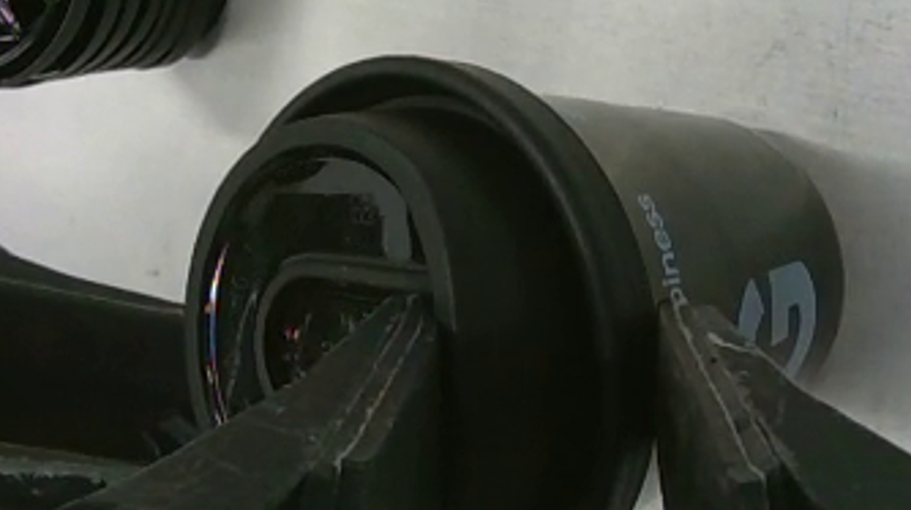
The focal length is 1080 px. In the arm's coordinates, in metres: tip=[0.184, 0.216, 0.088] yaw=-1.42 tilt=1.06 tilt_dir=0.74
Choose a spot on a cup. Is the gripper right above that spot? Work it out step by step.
Cup: at (715, 246)
Spot straight below the gripper: (759, 242)
Error right in the picture: about 0.006 m (as if seen from straight overhead; perspective puts the point's pixel left of the landing spot)
Error up in the picture: about 0.002 m
Picture right, in the arm's axes = (cos(yaw), sin(yaw)) = (cos(-1.42), sin(-1.42)) = (0.150, -0.989)
Picture up, in the arm's axes = (-sin(yaw), cos(yaw)) = (0.989, 0.150)
Move = error right * picture right + error up * picture up = 0.006 * (0.150, -0.989) + 0.002 * (0.989, 0.150) = (0.003, -0.006) m
Goal = tip + move = (0.184, 0.216) + (0.003, -0.006) = (0.187, 0.210) m
Distance to move = sqrt(0.003^2 + (-0.006)^2) = 0.007 m
Lined up (within 0.02 m)? 0.007 < 0.02, so yes
